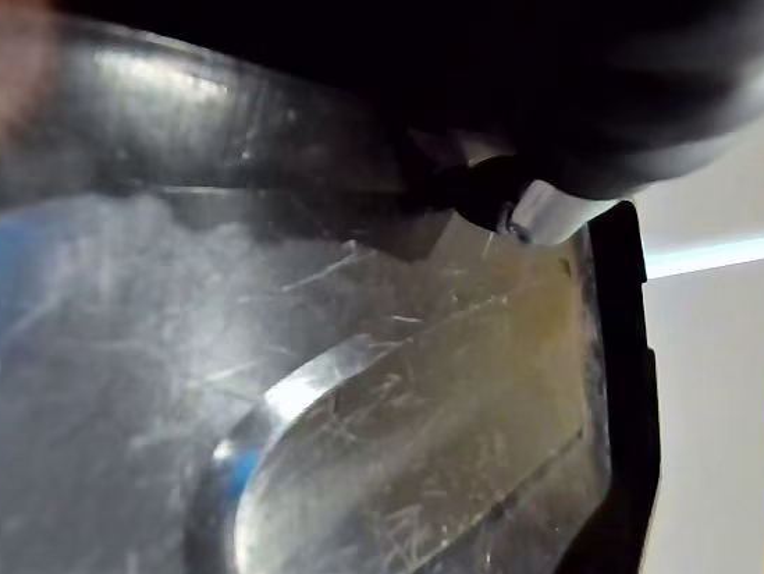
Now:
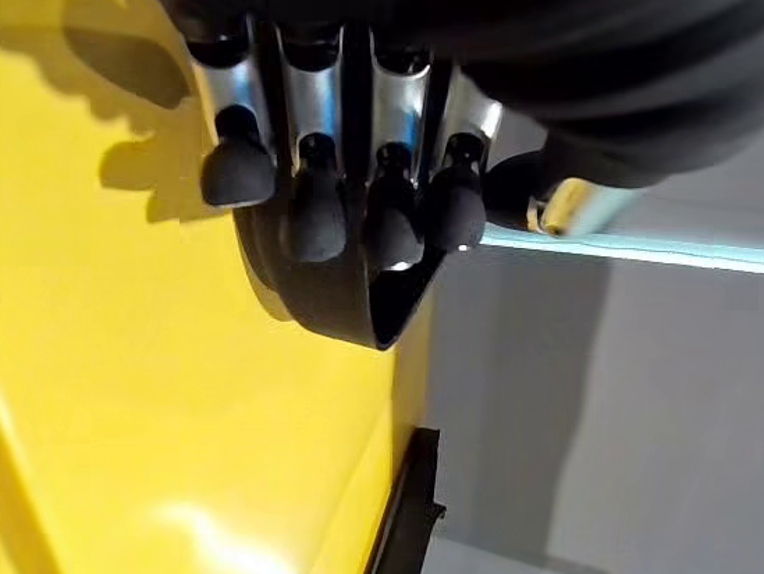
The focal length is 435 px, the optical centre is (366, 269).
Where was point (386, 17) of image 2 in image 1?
on the gripper
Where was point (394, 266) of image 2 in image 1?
moved
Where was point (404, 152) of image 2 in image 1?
moved
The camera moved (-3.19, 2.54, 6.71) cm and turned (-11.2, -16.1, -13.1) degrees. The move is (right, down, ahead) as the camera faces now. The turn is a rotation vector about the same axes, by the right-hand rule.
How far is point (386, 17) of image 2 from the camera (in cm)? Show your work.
Match in image 1: it moves with the camera, so can't triangulate
Depth by eye: about 6.3 cm
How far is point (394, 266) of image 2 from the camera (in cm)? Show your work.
Match in image 1: it moved, so can't triangulate
Depth by eye: about 10.9 cm
